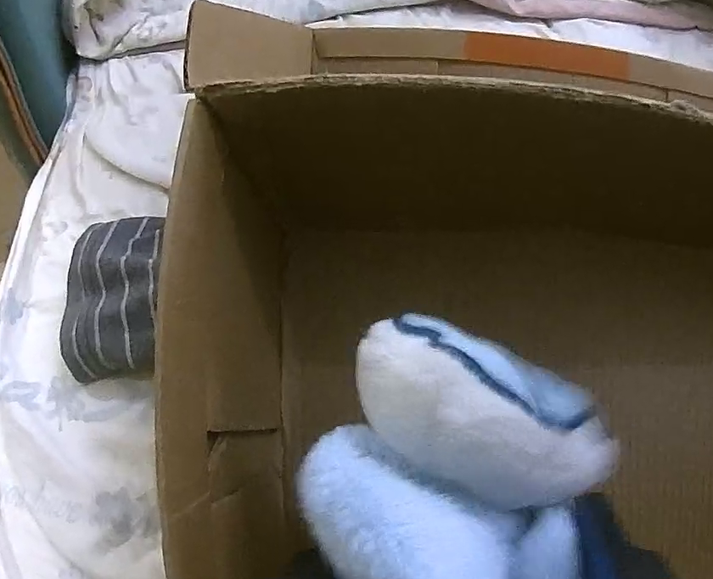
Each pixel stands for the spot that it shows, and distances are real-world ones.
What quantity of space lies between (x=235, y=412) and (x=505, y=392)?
88 mm

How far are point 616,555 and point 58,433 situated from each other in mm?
262

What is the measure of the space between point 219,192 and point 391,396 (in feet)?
0.248

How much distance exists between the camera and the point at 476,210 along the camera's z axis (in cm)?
19.2

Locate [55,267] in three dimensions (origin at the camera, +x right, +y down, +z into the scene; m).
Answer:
(-0.200, -0.021, 0.305)

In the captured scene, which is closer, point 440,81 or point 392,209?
point 440,81

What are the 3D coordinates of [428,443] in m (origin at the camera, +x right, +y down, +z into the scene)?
(0.013, 0.029, 0.096)

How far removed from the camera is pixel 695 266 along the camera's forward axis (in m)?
0.204

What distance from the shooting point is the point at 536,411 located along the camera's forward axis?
95mm

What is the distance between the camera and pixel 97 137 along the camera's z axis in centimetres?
38.2

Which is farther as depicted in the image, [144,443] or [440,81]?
[144,443]

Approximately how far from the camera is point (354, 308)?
213mm

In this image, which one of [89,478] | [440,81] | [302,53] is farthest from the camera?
[302,53]

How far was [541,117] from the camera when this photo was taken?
0.125 meters

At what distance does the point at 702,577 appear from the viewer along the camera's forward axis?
0.552 ft

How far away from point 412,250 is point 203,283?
10.7cm

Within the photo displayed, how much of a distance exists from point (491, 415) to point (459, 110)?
0.078m

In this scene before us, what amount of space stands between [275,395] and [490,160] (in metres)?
0.118

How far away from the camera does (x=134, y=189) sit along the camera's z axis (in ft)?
1.100

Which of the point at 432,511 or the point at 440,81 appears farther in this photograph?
the point at 440,81

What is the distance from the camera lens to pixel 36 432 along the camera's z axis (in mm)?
238

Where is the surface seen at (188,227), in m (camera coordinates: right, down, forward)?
(-0.040, -0.015, 0.119)

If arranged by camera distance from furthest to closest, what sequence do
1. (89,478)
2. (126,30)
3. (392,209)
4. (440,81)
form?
(126,30) > (89,478) > (392,209) > (440,81)
